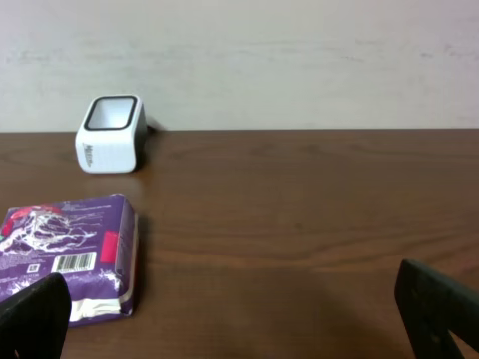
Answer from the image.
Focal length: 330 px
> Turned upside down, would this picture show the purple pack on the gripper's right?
yes
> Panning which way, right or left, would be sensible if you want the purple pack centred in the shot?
left
